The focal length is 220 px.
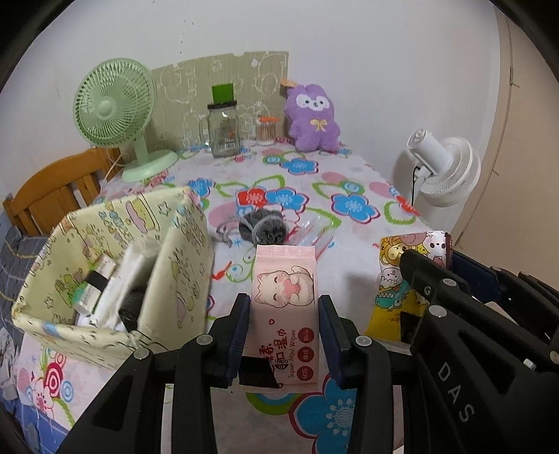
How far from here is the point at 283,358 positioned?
10.2 centimetres

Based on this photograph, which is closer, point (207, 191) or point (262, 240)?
point (262, 240)

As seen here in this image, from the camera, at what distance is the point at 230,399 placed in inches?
5.51

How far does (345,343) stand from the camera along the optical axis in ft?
0.239

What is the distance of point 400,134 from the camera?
646 mm

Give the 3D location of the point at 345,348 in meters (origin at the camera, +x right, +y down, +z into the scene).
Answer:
(0.023, 0.038, 0.069)

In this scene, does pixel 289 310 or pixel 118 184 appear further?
pixel 118 184

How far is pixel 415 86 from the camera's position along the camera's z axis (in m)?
0.505

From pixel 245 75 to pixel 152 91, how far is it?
0.921 feet

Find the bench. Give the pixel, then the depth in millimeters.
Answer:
[349, 175], 418 millimeters

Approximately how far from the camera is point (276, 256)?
0.138 metres

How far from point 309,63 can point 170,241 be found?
632mm

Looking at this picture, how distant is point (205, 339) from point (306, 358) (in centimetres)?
5.6

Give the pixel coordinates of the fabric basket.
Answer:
[115, 265]

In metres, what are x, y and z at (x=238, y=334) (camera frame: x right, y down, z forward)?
(-0.019, 0.038, 0.085)

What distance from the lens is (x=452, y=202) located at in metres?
0.535

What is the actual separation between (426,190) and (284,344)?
746 mm

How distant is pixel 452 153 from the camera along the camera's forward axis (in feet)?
1.679

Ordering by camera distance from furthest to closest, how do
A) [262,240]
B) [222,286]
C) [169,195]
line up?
[262,240], [222,286], [169,195]
